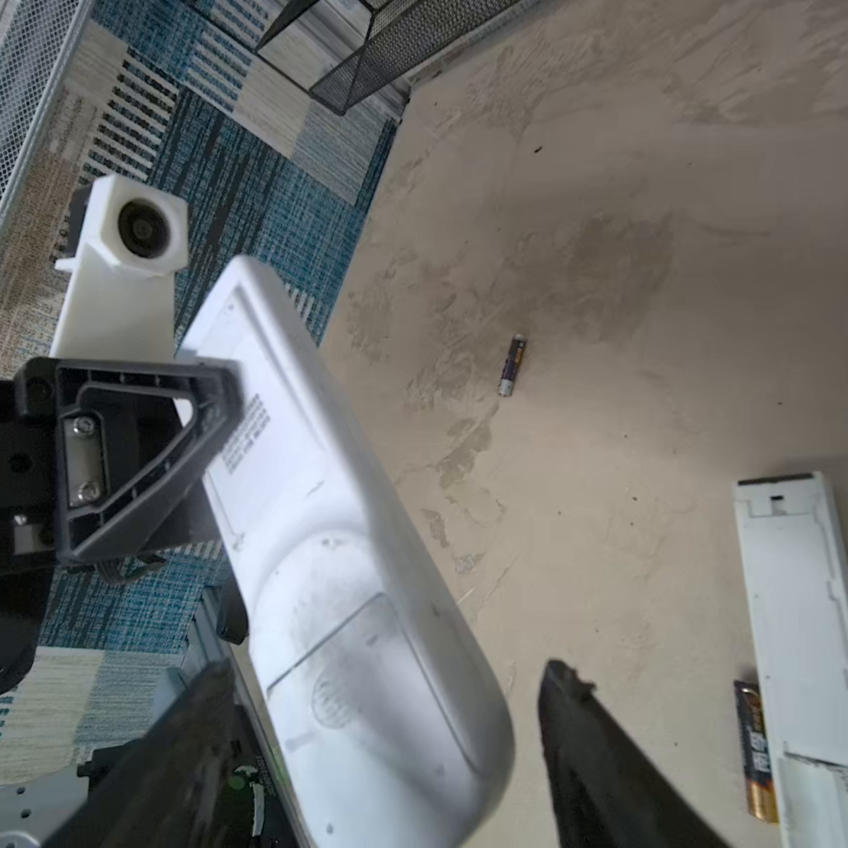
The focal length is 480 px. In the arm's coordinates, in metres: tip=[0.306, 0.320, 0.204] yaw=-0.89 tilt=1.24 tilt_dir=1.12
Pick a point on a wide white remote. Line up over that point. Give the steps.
Wide white remote: at (338, 550)
Where the gripper would land: (388, 691)
Error right in the picture ~ -0.005 m
Error up in the picture ~ 0.026 m
Picture right, in the arm's axes = (cos(yaw), sin(yaw)) = (cos(-0.89), sin(-0.89)) = (0.629, -0.777)
Picture up, in the arm's axes = (-sin(yaw), cos(yaw)) = (0.777, 0.629)
Move = error right * picture right + error up * picture up = -0.005 * (0.629, -0.777) + 0.026 * (0.777, 0.629) = (0.017, 0.020) m
Goal = tip + move = (0.306, 0.320) + (0.017, 0.020) = (0.323, 0.340) m
Length of the move = sqrt(0.017**2 + 0.020**2) = 0.026 m
Lined up to begin with (within 0.02 m)? 0.026 >= 0.02, so no
